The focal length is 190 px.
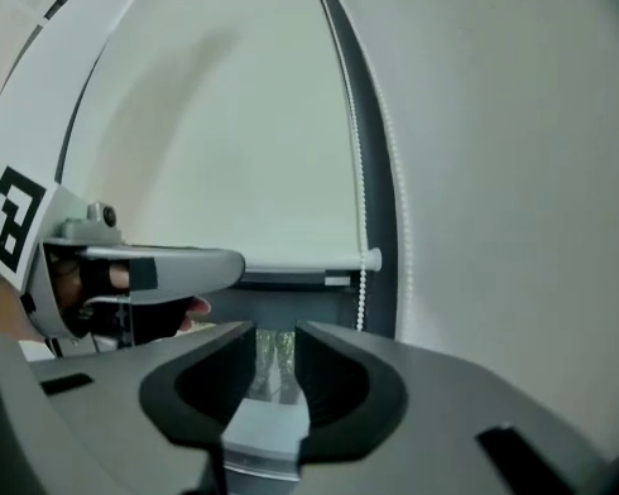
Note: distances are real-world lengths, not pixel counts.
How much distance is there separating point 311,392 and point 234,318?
0.703ft

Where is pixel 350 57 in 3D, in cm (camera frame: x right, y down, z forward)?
(7.5, -27.6, 20.7)

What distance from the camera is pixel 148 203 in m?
0.23

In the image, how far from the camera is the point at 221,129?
8.60 inches

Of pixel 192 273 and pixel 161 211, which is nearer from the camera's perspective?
pixel 192 273

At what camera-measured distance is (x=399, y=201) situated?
0.669ft

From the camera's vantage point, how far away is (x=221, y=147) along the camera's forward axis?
218 mm

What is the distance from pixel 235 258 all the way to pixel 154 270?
56 millimetres

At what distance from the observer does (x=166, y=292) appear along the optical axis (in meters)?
0.09

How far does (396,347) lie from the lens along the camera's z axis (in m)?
0.07

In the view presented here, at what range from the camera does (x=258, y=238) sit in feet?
0.71

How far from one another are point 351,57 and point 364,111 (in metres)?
0.11

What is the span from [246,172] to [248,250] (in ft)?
0.32

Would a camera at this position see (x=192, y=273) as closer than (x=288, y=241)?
Yes

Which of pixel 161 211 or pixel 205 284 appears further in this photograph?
pixel 161 211

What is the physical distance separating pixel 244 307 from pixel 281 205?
0.537ft

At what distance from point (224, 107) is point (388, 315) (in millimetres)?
353

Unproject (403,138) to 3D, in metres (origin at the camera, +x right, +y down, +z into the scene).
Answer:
(0.103, -0.110, 0.177)

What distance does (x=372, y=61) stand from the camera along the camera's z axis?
0.19 m

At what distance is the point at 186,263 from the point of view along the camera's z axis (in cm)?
10.2

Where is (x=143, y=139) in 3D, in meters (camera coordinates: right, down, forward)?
(-0.295, -0.194, 0.231)
